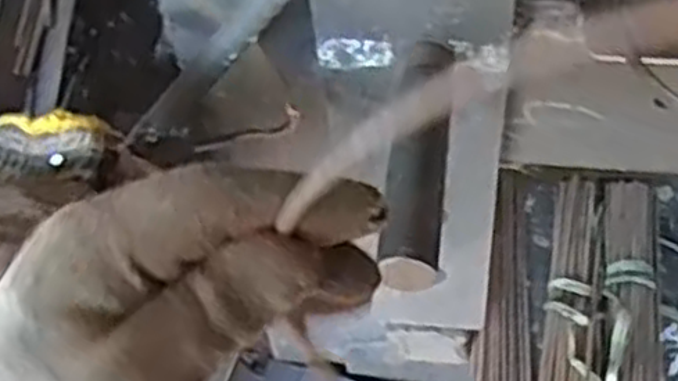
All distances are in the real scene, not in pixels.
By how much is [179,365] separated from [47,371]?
0.118 ft

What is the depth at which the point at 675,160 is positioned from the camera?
0.678 metres

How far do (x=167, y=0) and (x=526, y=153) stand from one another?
0.285m

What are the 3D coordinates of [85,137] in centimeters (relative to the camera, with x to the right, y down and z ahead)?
(-13.7, -2.9, 53.5)

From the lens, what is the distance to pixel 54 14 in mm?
770

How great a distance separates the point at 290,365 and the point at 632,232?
1.456ft

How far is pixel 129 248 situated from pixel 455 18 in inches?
13.28

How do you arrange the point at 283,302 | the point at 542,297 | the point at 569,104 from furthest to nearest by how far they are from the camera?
the point at 542,297, the point at 569,104, the point at 283,302

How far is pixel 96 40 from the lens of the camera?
83.7 centimetres

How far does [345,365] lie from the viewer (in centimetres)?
116.7

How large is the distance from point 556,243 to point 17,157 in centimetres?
70.2

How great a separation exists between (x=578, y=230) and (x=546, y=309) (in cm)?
11.4

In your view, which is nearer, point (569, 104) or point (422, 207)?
point (422, 207)

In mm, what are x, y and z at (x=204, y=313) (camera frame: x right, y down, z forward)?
(-40, 37, 291)

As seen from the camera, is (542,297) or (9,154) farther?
(542,297)

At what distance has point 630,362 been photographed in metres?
0.974

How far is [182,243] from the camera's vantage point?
289 mm

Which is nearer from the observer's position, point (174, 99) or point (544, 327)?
point (174, 99)

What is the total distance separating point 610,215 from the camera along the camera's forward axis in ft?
3.630

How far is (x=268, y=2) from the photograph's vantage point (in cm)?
57.9

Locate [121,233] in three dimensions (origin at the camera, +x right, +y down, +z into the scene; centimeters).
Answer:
(-6.3, 1.2, 28.5)

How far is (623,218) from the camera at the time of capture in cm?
109.9

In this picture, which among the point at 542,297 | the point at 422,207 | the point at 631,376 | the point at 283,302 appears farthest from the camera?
the point at 542,297
